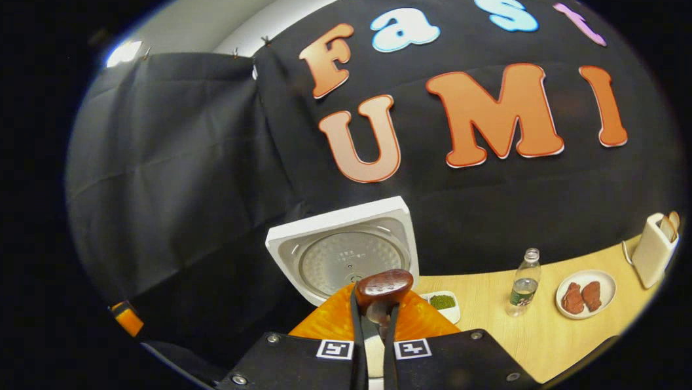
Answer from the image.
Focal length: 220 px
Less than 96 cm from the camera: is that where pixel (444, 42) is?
Yes
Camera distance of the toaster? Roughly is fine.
Can't see any toaster
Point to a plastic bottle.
(524, 284)
